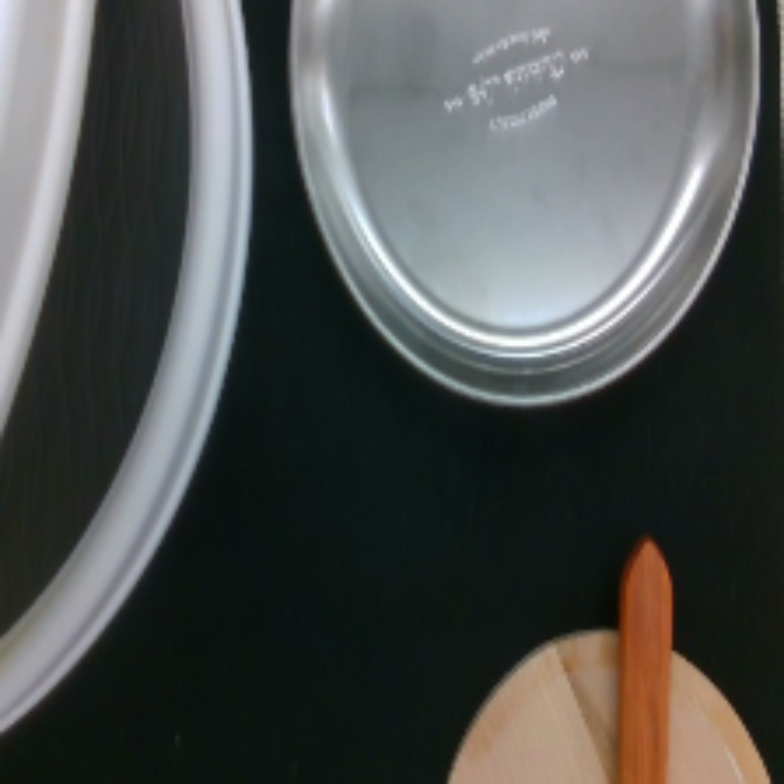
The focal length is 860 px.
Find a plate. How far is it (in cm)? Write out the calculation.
Position in the image: (526, 176)
Edges: (313, 203), (736, 203)
Size in the image = 736 − 313 = 423 px
Physical size ≈ 15.6 cm
Distance from the camera = focal length × physical size / size in the image = 860 × 15.6 / 423 = 31.7 cm
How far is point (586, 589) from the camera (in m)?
0.317
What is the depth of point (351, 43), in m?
0.322
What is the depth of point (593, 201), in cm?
32.1
